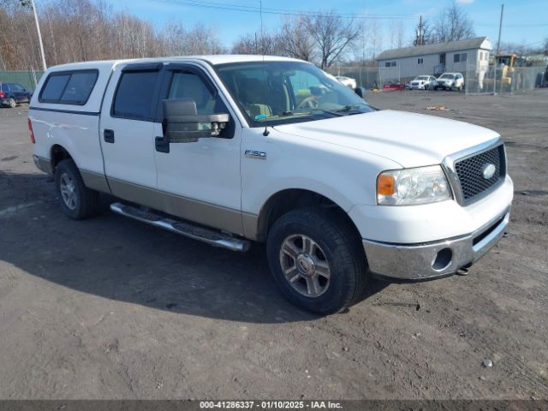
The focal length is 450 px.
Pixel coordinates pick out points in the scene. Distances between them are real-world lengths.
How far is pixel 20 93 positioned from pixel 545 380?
110 ft

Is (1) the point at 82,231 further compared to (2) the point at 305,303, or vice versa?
(1) the point at 82,231

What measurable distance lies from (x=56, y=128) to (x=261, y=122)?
3607 millimetres

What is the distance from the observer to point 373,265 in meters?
3.17

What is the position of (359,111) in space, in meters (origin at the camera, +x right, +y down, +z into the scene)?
(0.84, -0.93, 4.46)

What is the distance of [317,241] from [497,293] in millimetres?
1709

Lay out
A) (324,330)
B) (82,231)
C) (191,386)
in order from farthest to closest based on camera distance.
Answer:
(82,231), (324,330), (191,386)

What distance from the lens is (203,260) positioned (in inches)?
190

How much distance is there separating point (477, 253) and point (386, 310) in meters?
0.86

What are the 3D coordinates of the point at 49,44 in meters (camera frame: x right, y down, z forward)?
(-22.73, -16.23, 45.69)

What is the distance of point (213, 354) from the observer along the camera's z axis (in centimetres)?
319

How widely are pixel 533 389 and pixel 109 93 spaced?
16.0 ft

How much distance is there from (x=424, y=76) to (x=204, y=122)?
52.7 m

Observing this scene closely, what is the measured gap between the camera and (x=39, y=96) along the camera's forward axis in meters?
6.51

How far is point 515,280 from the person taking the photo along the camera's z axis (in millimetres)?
4055

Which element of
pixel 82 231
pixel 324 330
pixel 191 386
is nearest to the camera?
pixel 191 386

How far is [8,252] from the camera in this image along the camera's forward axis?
5.23 m

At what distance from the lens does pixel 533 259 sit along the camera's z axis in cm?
446

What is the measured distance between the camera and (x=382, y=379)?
113 inches

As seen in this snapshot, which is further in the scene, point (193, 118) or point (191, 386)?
point (193, 118)

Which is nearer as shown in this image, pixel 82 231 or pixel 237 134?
pixel 237 134

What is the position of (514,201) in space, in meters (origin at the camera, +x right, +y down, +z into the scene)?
(3.36, -0.05, 6.32)

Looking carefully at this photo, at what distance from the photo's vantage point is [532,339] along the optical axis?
3.20 m
